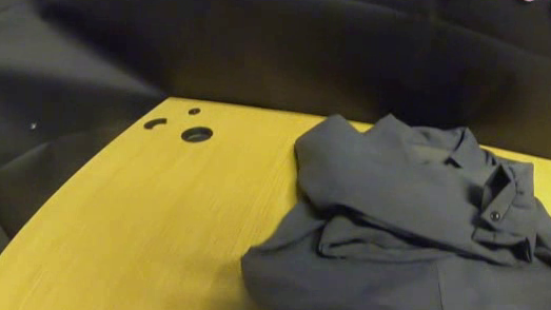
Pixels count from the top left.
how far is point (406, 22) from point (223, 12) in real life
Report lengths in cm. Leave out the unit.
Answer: 28.6
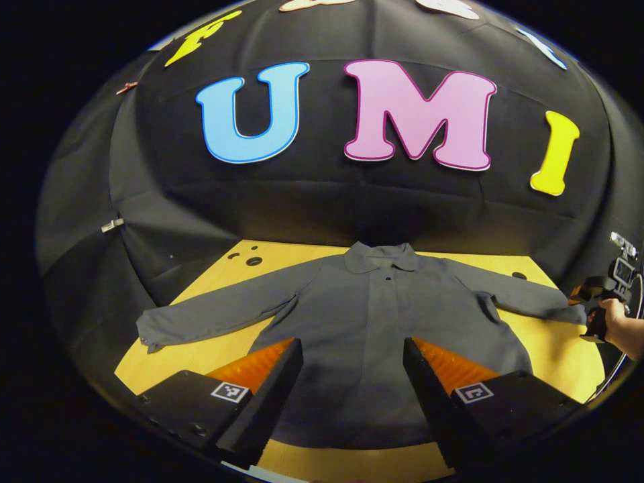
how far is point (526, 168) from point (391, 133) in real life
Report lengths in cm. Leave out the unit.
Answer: 38.0
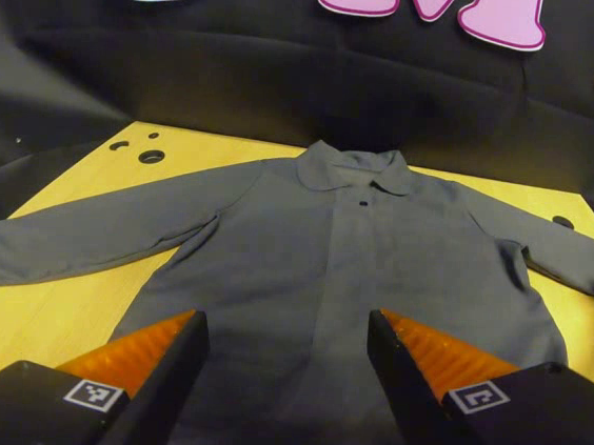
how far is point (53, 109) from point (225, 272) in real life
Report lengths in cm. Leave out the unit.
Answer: 66.6
